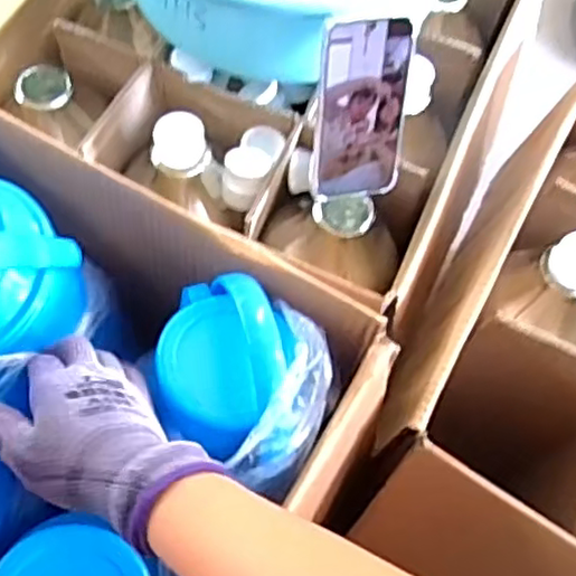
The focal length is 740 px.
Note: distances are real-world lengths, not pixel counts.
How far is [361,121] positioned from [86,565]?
39.8 centimetres

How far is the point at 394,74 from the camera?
60.4 centimetres

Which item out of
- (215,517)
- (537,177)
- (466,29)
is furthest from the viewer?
(466,29)

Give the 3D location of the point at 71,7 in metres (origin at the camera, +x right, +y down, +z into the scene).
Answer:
(-0.231, -0.297, 0.785)

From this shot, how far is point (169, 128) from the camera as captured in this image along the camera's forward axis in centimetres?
65.6

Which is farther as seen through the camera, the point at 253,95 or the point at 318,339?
the point at 253,95

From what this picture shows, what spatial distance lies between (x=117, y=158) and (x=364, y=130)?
0.25 m

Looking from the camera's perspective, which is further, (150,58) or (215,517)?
(150,58)

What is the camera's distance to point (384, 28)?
1.897ft

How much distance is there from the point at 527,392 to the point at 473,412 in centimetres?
7.4

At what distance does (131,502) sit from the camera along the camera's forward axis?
35.9 cm

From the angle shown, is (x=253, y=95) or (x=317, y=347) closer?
(x=317, y=347)

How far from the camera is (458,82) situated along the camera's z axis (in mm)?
784

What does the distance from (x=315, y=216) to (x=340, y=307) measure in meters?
0.15

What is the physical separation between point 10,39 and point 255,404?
491 millimetres

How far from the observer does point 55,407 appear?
41.3 centimetres

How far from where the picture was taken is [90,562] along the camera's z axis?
434 mm

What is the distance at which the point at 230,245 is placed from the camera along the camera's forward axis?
53.0 cm

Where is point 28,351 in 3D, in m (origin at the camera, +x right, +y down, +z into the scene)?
(-0.178, 0.044, 0.496)

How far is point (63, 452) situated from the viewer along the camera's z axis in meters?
0.39

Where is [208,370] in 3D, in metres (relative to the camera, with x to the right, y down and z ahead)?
(-0.053, 0.055, 0.489)

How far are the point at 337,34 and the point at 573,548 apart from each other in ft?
1.35

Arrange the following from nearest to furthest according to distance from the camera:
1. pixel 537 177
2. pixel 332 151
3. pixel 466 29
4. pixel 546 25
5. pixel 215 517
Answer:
1. pixel 215 517
2. pixel 332 151
3. pixel 537 177
4. pixel 466 29
5. pixel 546 25
